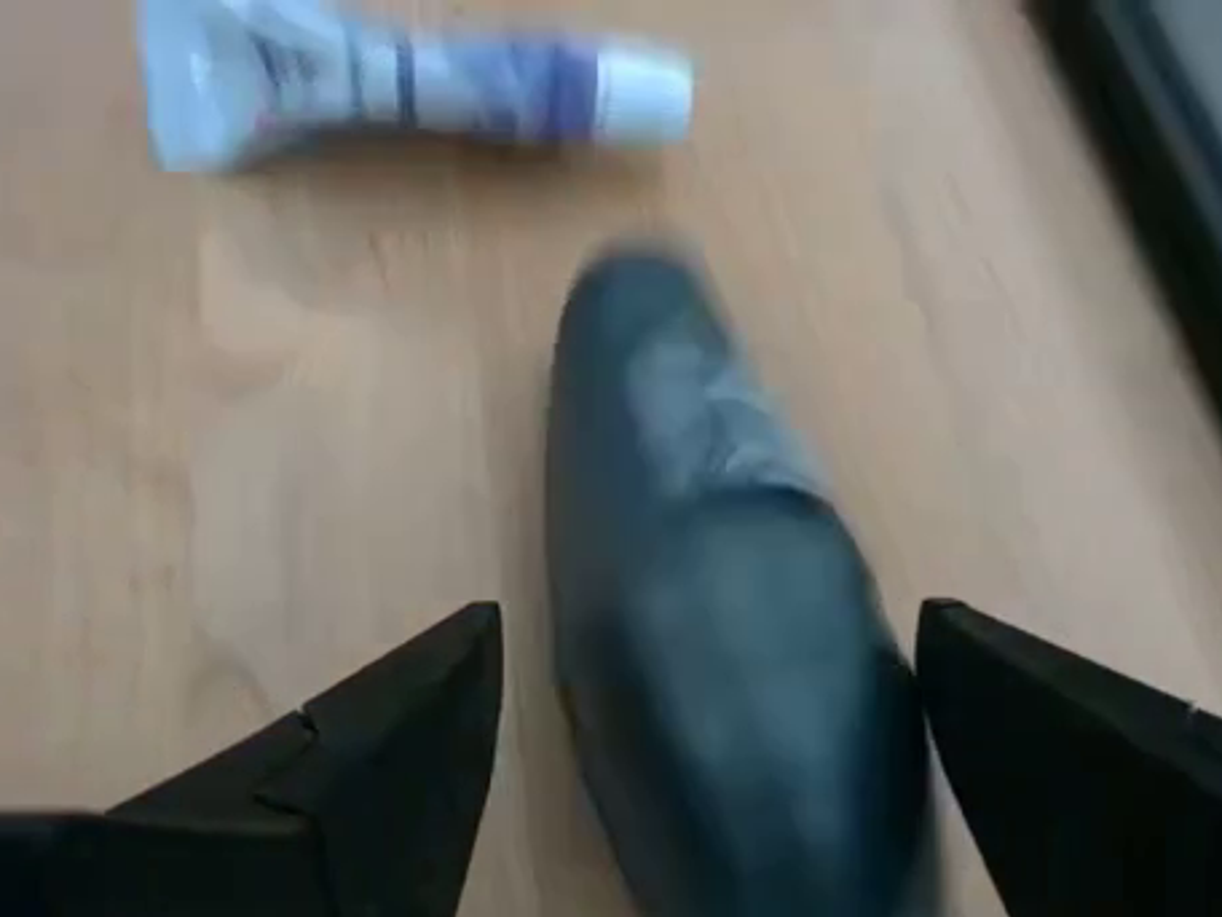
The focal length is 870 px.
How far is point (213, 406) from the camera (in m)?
0.140
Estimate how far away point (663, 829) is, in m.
0.099
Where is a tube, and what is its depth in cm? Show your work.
Position in the image: (272, 71)
Endpoints: (146, 85), (692, 85)
Apparent size = 692 − 146 = 546 px
True size ≈ 9.8 cm
Depth = focal length × true size ÷ apparent size = 870 × 9.8 ÷ 546 = 15.6 cm
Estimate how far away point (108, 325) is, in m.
0.141
